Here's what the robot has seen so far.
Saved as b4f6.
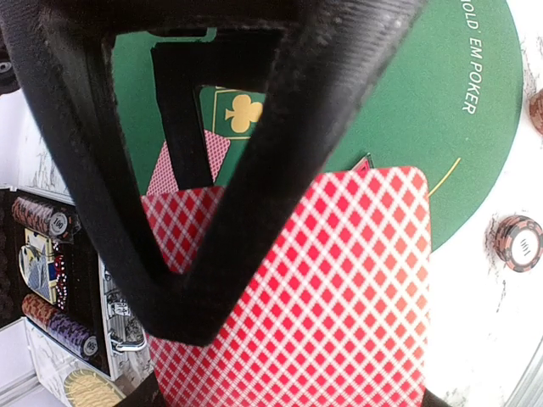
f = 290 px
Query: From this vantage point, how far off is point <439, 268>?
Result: ~19.8 centimetres.
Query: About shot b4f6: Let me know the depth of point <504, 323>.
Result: ~18.4 centimetres.
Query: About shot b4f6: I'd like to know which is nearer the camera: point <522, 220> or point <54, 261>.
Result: Point <522, 220>.
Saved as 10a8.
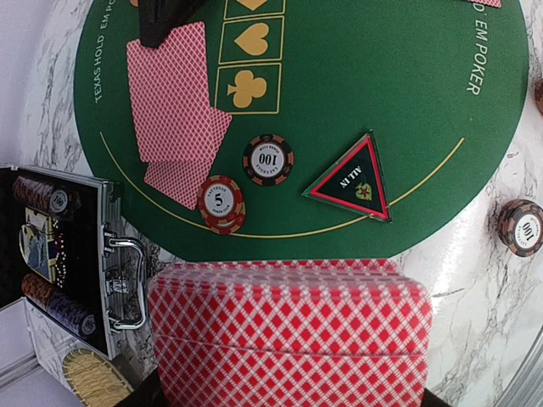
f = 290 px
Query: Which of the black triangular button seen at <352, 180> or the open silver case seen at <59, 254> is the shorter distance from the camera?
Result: The black triangular button.
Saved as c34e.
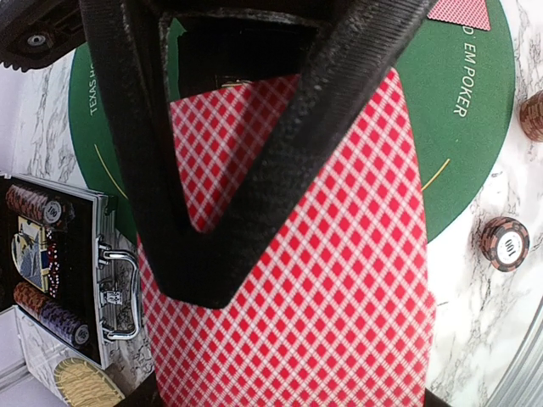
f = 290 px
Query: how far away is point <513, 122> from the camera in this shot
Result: ~18.0 centimetres.
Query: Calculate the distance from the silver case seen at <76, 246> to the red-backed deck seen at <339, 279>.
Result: ~33.2 centimetres.
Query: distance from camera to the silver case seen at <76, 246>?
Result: ~27.5 centimetres.
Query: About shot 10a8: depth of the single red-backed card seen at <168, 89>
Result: ~16.0 centimetres.
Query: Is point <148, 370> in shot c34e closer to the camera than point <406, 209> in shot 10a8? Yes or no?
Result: No.
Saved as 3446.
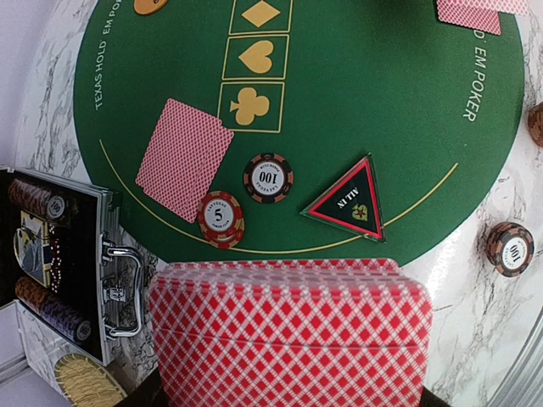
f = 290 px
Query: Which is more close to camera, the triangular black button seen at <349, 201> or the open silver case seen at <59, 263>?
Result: The triangular black button.
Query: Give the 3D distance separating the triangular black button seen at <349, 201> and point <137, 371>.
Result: ~32.1 centimetres.
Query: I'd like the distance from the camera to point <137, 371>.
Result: ~28.9 centimetres.
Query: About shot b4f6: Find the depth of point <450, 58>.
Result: ~17.9 centimetres.
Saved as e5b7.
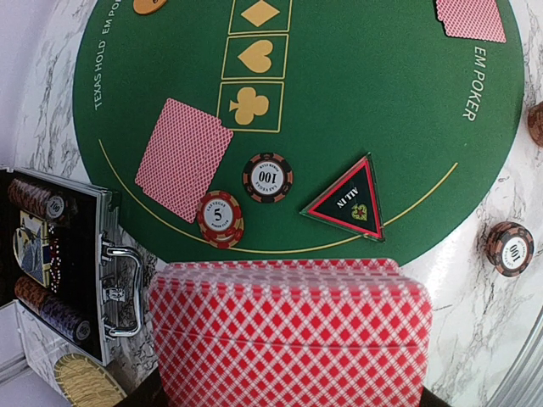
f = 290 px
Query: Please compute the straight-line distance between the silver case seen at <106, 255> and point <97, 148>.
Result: ~11.7 centimetres.
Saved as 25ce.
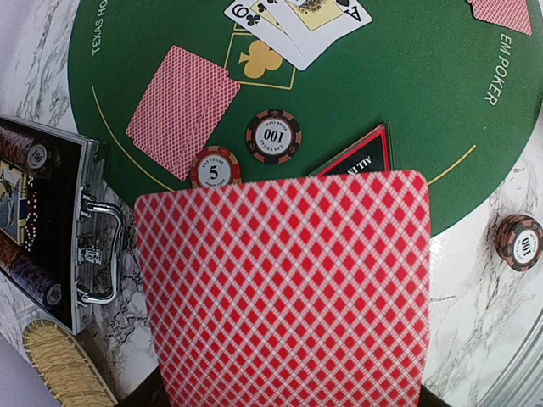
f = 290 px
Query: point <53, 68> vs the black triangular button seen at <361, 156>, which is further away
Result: Point <53, 68>.
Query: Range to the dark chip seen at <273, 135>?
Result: ~19.9 centimetres.
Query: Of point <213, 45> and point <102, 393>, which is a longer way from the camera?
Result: Point <102, 393>.
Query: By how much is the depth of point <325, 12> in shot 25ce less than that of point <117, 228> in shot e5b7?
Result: 8.2 centimetres.
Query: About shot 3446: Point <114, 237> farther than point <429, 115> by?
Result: ~6.5 centimetres.
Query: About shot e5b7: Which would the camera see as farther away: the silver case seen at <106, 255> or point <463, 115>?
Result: The silver case seen at <106, 255>.
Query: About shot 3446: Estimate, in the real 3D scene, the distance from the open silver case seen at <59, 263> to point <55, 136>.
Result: ~16.0 centimetres.
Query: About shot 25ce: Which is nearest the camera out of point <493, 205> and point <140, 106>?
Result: Point <493, 205>.
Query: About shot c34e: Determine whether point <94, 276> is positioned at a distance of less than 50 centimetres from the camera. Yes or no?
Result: Yes.
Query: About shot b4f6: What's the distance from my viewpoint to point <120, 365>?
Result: ~26.9 centimetres.
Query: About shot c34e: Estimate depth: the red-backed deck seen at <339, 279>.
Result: ~5.1 centimetres.
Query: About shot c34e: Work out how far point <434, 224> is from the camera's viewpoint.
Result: ~20.3 centimetres.
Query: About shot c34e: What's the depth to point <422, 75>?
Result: ~19.4 centimetres.
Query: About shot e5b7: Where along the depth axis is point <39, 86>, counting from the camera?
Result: ~28.8 centimetres.
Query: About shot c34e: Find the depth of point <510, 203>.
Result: ~18.8 centimetres.
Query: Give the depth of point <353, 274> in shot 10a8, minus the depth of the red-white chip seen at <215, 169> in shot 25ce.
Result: -14.7 centimetres.
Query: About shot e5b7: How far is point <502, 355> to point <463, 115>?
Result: ~23.2 centimetres.
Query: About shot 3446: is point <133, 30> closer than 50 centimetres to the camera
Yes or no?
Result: Yes.
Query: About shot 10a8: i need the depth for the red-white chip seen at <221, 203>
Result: ~22.8 centimetres.
